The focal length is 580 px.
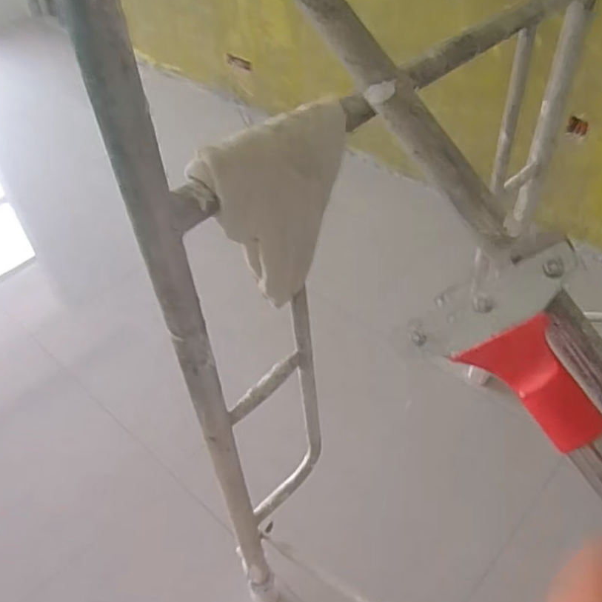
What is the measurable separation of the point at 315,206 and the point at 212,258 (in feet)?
1.35

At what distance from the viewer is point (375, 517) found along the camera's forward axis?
1.40 m

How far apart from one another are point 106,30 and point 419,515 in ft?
4.09

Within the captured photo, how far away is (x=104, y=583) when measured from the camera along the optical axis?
61.02 inches

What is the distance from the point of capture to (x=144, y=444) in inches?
66.93

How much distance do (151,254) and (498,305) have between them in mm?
395

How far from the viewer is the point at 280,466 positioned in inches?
53.67

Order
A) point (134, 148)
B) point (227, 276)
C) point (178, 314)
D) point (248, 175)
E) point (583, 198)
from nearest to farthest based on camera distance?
point (134, 148), point (248, 175), point (178, 314), point (227, 276), point (583, 198)

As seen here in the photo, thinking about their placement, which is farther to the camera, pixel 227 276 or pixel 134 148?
pixel 227 276

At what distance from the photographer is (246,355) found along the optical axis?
3.691 feet

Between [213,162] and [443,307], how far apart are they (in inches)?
13.88

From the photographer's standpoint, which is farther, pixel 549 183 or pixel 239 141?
pixel 549 183

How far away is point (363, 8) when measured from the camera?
7.669ft

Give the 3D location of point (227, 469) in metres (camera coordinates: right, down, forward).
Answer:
(-0.117, 0.269, 0.930)

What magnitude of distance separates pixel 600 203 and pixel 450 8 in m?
0.88

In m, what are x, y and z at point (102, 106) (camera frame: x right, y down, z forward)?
(-0.161, -0.158, 0.475)

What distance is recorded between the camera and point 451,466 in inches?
53.71

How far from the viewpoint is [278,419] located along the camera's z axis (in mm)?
1369

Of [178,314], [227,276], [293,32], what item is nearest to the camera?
[178,314]

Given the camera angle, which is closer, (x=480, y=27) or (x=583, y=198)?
(x=480, y=27)

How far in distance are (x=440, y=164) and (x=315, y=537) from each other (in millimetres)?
1283

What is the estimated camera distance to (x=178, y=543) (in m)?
1.62

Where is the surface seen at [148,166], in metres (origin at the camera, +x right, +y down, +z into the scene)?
(-0.138, -0.121, 0.529)
